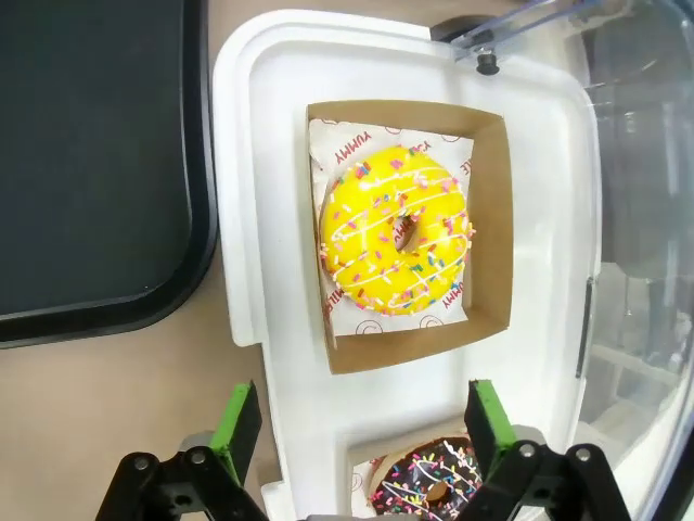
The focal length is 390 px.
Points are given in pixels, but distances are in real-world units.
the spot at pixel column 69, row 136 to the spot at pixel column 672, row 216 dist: 62 cm.
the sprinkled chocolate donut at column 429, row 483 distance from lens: 24 cm.
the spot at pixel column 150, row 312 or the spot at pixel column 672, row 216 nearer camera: The spot at pixel column 150, row 312.
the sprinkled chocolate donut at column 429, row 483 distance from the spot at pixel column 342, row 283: 16 cm.
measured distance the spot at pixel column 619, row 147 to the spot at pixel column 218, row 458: 45 cm.
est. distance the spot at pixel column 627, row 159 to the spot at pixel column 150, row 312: 47 cm.
